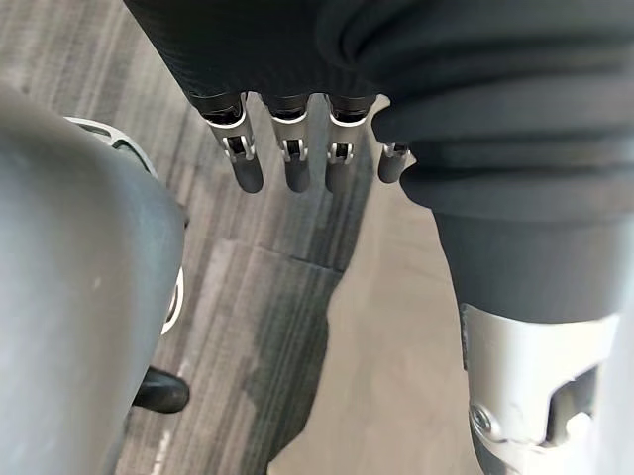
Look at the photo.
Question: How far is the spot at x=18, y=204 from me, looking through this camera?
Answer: 12 centimeters

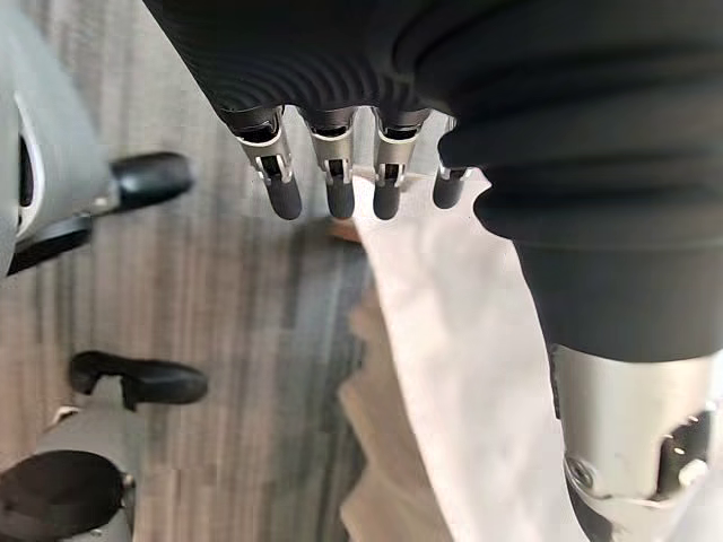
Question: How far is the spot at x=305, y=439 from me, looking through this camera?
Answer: 71 centimeters

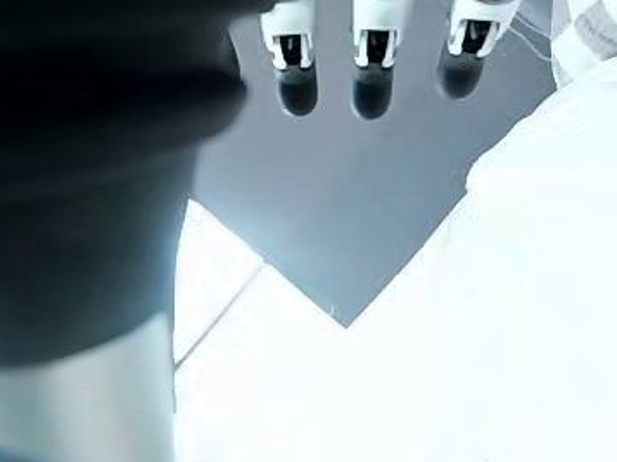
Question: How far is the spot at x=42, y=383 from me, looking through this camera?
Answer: 7 centimeters

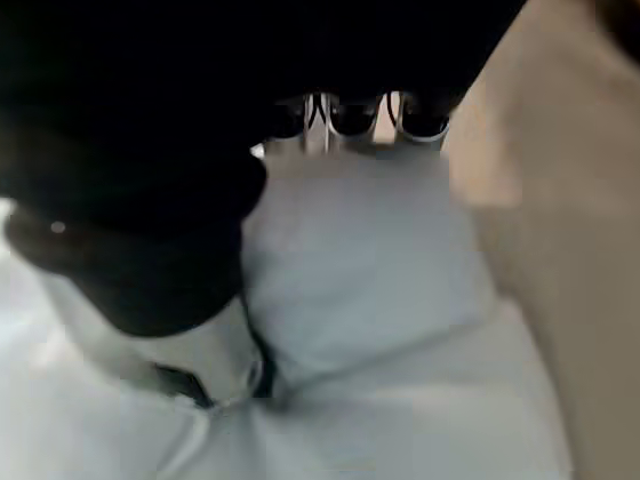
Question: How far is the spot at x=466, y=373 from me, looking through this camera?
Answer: 14 centimeters

